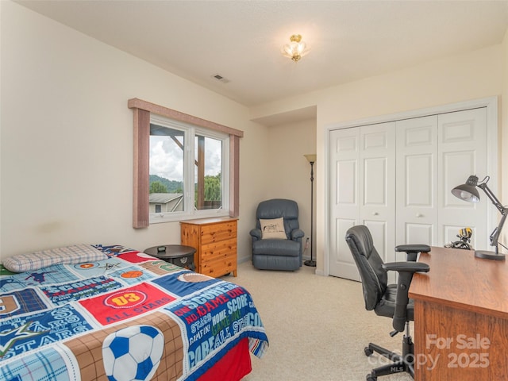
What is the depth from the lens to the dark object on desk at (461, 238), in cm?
241.6
